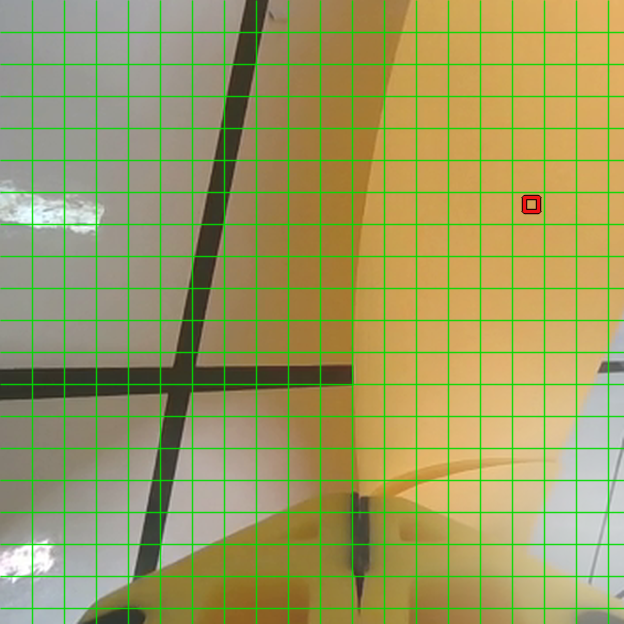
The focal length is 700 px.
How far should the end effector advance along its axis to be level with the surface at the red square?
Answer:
Approximately 5.3 centimeters
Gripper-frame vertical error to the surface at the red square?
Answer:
2.7 centimeters up
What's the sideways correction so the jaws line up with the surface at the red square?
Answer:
3.2 centimeters right
